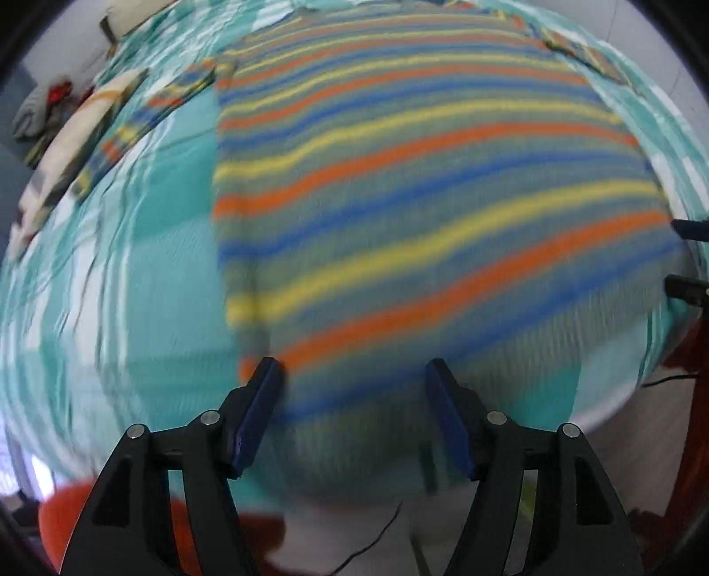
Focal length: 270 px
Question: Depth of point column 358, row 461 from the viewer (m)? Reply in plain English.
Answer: Seen from the camera, point column 358, row 461 lies at a depth of 0.102 m.

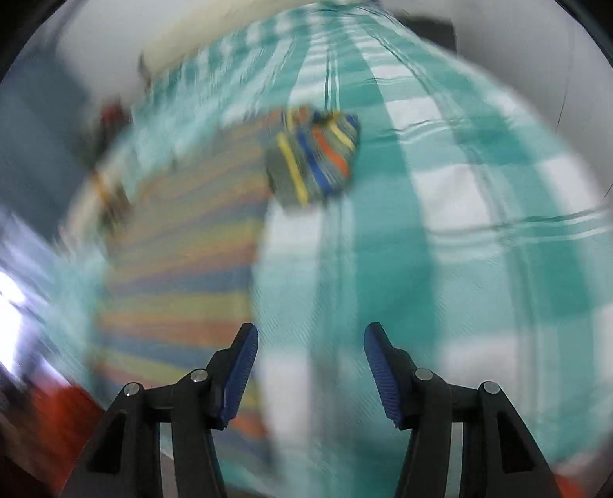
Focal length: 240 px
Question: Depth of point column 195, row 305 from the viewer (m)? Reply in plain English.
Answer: Seen from the camera, point column 195, row 305 lies at a depth of 0.249 m.

